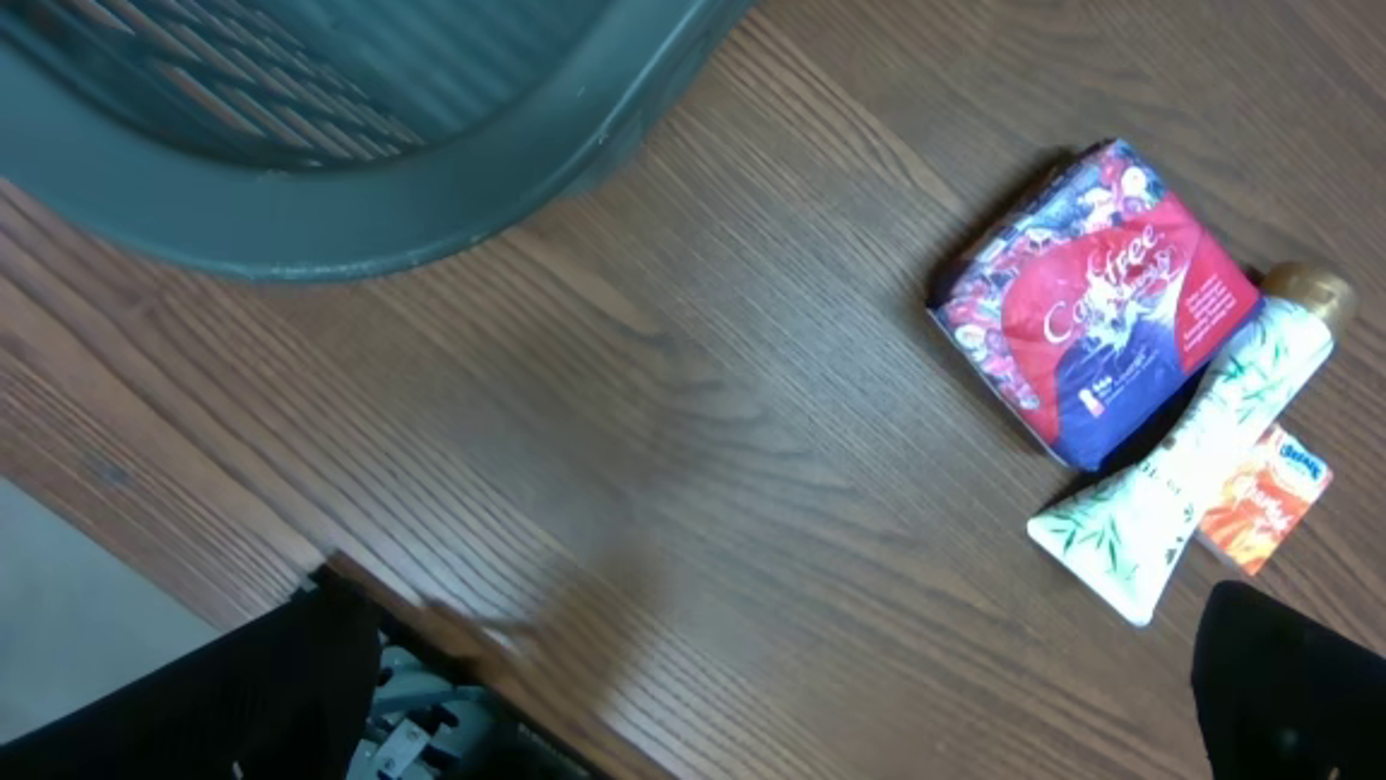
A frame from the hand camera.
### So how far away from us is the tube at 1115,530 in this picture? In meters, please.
About 0.403 m

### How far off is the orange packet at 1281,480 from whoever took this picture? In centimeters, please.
About 42.5 cm

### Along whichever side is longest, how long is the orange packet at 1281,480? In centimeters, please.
About 7.3 cm

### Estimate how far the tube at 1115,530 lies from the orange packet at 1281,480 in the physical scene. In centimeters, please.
About 10.6 cm

